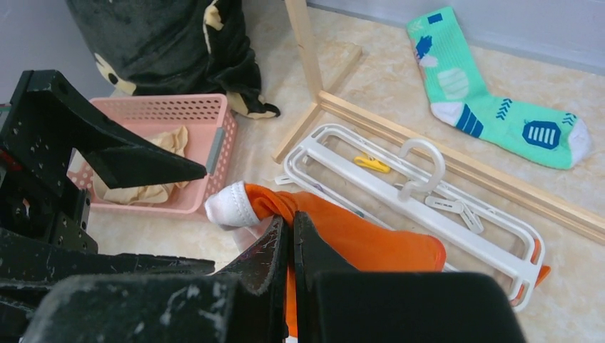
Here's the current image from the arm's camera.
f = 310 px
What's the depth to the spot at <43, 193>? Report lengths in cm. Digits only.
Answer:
17.6
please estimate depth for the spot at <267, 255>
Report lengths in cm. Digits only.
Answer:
9.0
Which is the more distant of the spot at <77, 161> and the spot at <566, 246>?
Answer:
spot at <77, 161>
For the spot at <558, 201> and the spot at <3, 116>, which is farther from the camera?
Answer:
spot at <558, 201>
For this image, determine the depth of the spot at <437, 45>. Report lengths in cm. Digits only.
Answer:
54.3
